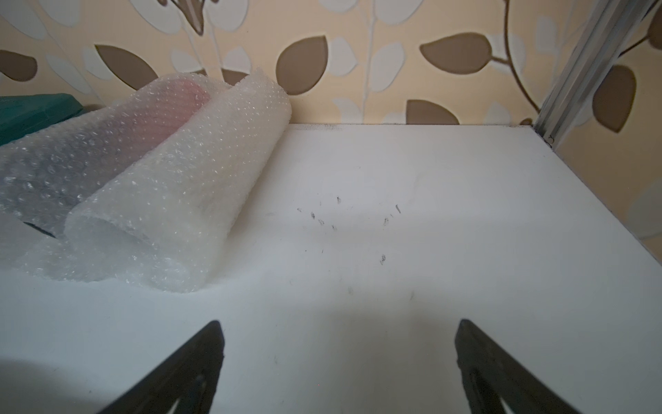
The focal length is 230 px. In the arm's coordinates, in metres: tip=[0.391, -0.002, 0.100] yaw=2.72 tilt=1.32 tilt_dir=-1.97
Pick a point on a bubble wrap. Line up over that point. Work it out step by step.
Bubble wrap: at (146, 233)
Spot straight below the gripper: (342, 393)
Error right in the picture ≈ -0.139 m
Error up in the picture ≈ 0.073 m
Picture right, in the arm's axes = (cos(yaw), sin(yaw)) = (cos(2.72), sin(2.72)) = (-0.912, 0.409)
Picture up, in the arm's axes = (-sin(yaw), cos(yaw)) = (-0.409, -0.912)
Move = error right × picture right + error up × picture up = -0.139 × (-0.912, 0.409) + 0.073 × (-0.409, -0.912) = (0.097, -0.123) m
New position = tip + move = (0.391, -0.002) + (0.097, -0.123) = (0.488, -0.125) m
Distance to move = √(0.097² + (-0.123)²) = 0.157 m
Lined up to begin with (within 0.02 m)? 0.157 ≥ 0.02, so no
